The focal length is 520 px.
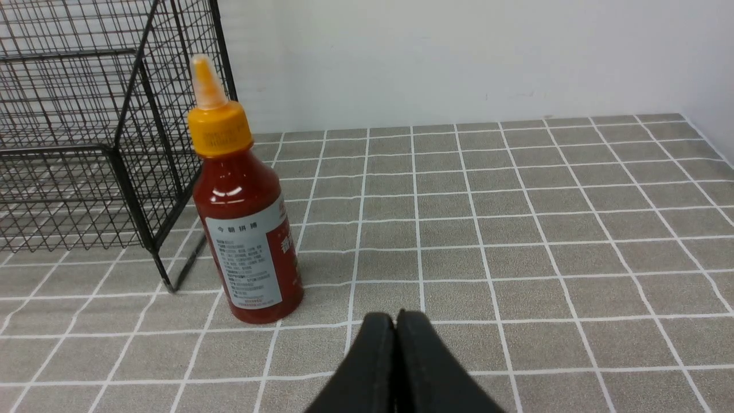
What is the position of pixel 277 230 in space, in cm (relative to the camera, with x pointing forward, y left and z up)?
(32.8, 6.3, -0.9)

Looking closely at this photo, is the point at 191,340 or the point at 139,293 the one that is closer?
the point at 191,340

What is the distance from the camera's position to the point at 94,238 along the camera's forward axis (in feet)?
1.49

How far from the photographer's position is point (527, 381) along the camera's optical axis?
0.989 feet

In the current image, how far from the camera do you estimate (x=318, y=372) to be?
1.041ft

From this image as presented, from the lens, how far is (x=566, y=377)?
30.2 centimetres

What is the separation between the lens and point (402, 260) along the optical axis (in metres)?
0.40

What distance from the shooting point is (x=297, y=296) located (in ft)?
1.20

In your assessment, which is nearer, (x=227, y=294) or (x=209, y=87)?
(x=209, y=87)

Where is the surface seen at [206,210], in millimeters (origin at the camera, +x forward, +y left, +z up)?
(309, 102, 3)

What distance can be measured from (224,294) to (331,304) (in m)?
0.08

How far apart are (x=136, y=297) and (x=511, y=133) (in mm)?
396

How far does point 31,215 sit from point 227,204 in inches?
11.46

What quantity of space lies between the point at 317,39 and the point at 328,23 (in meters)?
0.02

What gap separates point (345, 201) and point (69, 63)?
36.0 cm

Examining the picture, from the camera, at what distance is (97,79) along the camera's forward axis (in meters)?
0.59

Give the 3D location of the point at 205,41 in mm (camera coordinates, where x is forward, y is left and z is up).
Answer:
(504, 166, 169)

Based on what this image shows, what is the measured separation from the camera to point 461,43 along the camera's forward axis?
0.54 metres

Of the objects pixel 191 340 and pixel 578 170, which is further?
pixel 578 170

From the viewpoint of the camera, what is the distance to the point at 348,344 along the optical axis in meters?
0.33

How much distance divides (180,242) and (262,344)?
14.7 cm

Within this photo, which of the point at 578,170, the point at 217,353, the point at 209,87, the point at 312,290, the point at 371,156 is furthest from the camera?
the point at 371,156

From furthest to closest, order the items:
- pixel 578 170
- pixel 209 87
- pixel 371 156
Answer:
pixel 371 156, pixel 578 170, pixel 209 87
